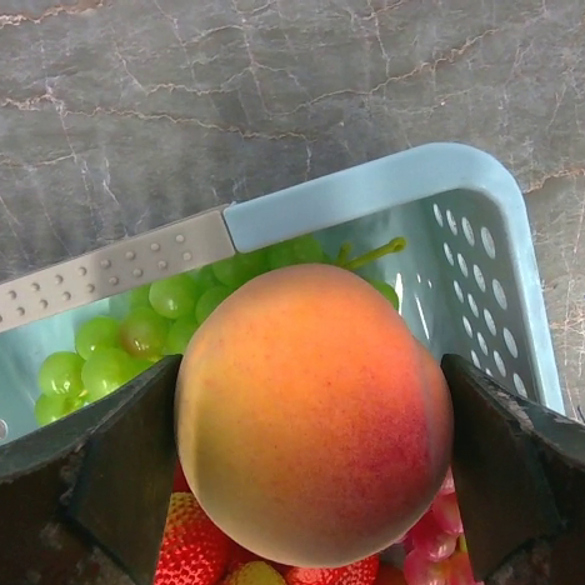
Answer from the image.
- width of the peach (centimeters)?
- 6.2 cm
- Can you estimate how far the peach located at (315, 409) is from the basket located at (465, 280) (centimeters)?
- 8.4 cm
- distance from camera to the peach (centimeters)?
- 10.0 cm
